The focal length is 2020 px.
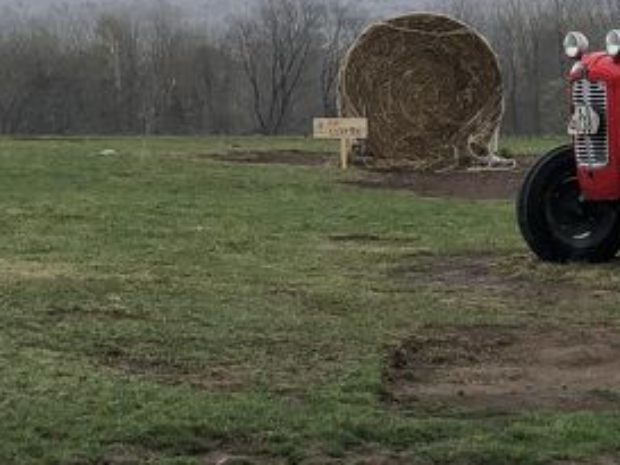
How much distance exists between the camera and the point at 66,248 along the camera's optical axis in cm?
1787

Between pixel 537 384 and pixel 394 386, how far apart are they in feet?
2.44

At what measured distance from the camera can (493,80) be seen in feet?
120

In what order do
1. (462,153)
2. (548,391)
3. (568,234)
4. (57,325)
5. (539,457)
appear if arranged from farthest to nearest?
1. (462,153)
2. (568,234)
3. (57,325)
4. (548,391)
5. (539,457)

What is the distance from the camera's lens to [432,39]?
37.3 metres

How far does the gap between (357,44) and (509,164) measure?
3565 mm

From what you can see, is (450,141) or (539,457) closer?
(539,457)

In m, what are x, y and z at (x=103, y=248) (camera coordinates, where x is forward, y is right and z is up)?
(17.82, -1.82, -0.14)

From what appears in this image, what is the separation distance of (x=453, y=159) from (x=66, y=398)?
87.5 ft

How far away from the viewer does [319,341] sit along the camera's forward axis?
458 inches

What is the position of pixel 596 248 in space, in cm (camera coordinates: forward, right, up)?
(1605, 228, -13)

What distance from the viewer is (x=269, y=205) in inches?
965

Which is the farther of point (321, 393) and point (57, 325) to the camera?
point (57, 325)

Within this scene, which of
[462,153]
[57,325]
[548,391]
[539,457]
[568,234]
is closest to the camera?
[539,457]

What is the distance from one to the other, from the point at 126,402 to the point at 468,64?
27942mm

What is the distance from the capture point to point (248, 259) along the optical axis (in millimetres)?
16905

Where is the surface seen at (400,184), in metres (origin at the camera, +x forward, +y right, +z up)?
(31.06, 1.40, 0.74)

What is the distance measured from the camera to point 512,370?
1081 cm

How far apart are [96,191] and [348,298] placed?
43.3ft

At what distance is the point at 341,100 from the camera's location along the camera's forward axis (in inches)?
1444

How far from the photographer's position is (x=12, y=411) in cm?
948

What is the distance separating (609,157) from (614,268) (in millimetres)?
869
